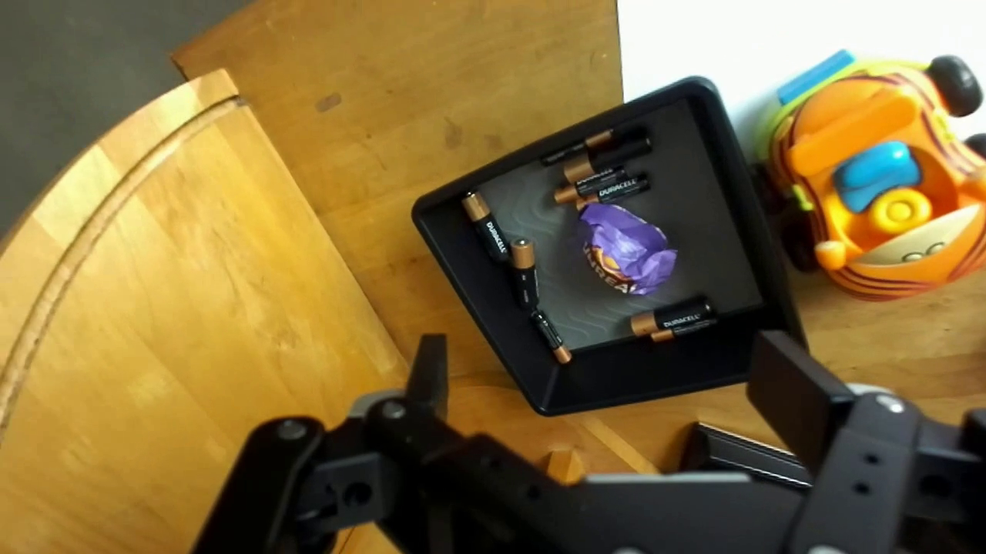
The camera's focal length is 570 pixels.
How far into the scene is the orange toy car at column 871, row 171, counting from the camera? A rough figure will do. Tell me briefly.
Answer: The camera is 0.24 m from the orange toy car at column 871, row 171.
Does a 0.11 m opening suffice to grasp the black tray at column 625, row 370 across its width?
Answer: No
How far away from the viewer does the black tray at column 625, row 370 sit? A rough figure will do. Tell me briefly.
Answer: Depth: 0.36 m.
